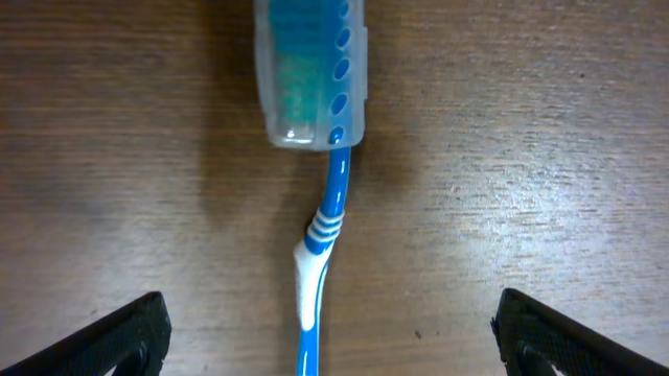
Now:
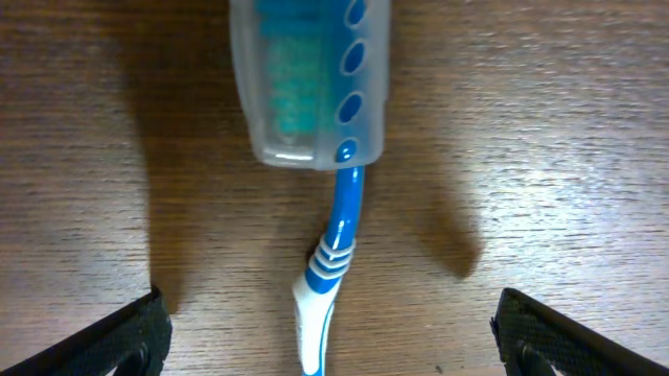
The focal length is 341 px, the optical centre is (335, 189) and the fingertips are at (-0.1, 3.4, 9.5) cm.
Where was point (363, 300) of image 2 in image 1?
[351, 268]
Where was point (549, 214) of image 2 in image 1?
[502, 195]
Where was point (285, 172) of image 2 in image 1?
[291, 157]
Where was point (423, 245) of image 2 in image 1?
[401, 220]
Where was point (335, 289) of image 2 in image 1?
[328, 253]
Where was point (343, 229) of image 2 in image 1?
[335, 199]
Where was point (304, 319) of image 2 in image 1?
[302, 278]
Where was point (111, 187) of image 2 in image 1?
[151, 167]
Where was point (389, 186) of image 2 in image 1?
[371, 169]
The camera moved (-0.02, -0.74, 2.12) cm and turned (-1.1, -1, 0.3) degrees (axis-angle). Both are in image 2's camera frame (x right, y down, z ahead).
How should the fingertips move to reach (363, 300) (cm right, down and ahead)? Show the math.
In image 1: (351, 268)
Lens distortion: small
Without the rotation = (351, 268) rotated by (1.1, 1, -0.3) degrees = (357, 261)
Disparity in y = 261 - 300 = -39 px
Pixels from centre = 261 - 189 = 72 px
Depth = (focal length · move down - pixels from centre · move ahead) / disparity = (341 · (-0.74) - 72 · 2.12) / (-39) = (-252.34 - 152.64) / (-39) = -404.98 / (-39) = 10.4 cm
Right of the camera = (x - centre x) · depth / focal length = (363 - 335) · 10.4 / 341 = 0.9 cm
Down from the camera = (y - centre y) · depth / focal length = (300 - 189) · 10.4 / 341 = 3.4 cm
From the fingertips = (right, down, depth) - fingertips = (0.9, 3.4, 10.4) - (-0.1, 3.4, 9.5) = (1.0, 0.0, 0.9) cm
Is that point where the fingertips would close? maybe
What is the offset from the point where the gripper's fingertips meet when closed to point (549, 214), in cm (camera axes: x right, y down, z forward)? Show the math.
In image 1: (502, 195)
Lens distortion: small
Without the rotation = (502, 195) rotated by (1.1, 1, -0.3) degrees = (509, 188)
Disparity in x = 509 - 549 = -40 px
Pixels from centre = 509 - 335 = 174 px
Depth = (focal length · move right - pixels from centre · move ahead) / disparity = (341 · (-0.02) - 174 · 2.12) / (-40) = (-6.82 - 368.88) / (-40) = -375.7 / (-40) = 9.4 cm
Right of the camera = (x - centre x) · depth / focal length = (549 - 335) · 9.4 / 341 = 5.9 cm
Down from the camera = (y - centre y) · depth / focal length = (214 - 189) · 9.4 / 341 = 0.7 cm
From the fingertips = (right, down, depth) - fingertips = (5.9, 0.7, 9.4) - (-0.1, 3.4, 9.5) = (6.0, -2.7, -0.1) cm
Is that point where the fingertips would close? no
